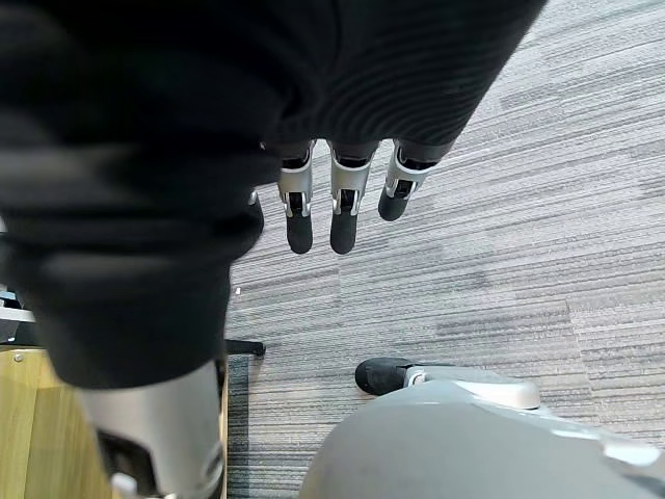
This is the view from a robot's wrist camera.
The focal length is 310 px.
Depth estimate for the floor near <498, 250>, please. Round it.
about 54 centimeters
Need depth of the surface at <595, 190> from the camera. Round it.
about 50 centimeters
the depth at the surface at <388, 298>? Round it.
about 59 centimeters
how far the surface at <595, 190> from the floor near <498, 250>
Round it.
about 17 centimeters
